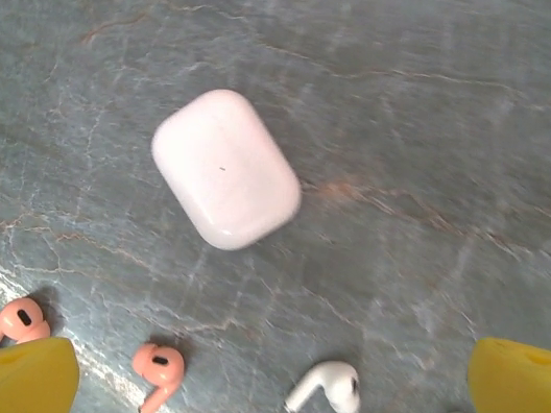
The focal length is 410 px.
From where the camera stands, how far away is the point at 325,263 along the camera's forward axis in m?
0.176

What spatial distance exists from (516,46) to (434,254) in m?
0.097

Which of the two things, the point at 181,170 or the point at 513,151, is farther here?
the point at 513,151

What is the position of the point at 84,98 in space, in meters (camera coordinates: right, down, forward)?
(-0.082, -0.046, 0.172)

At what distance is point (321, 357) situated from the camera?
17.7 centimetres

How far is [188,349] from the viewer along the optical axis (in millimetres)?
176

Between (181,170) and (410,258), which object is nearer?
(181,170)

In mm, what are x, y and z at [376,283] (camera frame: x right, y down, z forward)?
(43, 33, 177)

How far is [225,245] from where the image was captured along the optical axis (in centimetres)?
16.0

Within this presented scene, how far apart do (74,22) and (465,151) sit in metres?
0.177

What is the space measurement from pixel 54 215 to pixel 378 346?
151mm

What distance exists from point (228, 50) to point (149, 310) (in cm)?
11.6

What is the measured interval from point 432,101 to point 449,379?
0.121 metres

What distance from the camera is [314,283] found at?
17.6 centimetres

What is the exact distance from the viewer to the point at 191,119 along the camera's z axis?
155mm

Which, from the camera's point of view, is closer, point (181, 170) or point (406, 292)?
point (181, 170)

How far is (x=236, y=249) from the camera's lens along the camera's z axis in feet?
0.575

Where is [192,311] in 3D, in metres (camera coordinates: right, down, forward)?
(-0.036, 0.045, 0.175)

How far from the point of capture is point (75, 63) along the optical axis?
0.564ft

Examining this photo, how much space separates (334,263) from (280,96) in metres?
0.075

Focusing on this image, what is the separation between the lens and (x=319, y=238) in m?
0.176
